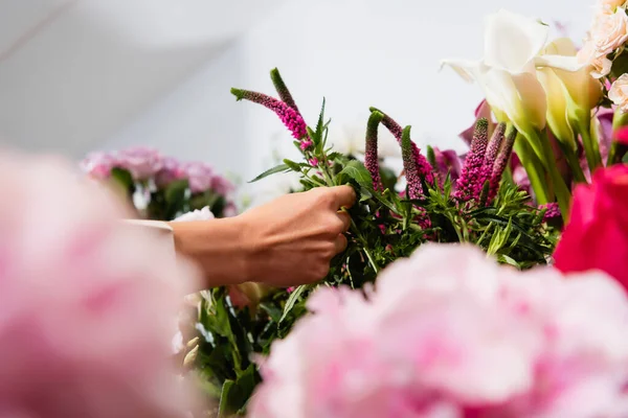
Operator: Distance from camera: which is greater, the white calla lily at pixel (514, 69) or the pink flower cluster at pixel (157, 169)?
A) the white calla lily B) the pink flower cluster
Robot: B
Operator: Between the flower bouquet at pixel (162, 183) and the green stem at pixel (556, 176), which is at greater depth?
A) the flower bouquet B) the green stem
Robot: A
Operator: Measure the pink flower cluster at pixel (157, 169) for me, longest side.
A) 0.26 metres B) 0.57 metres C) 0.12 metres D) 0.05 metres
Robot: A
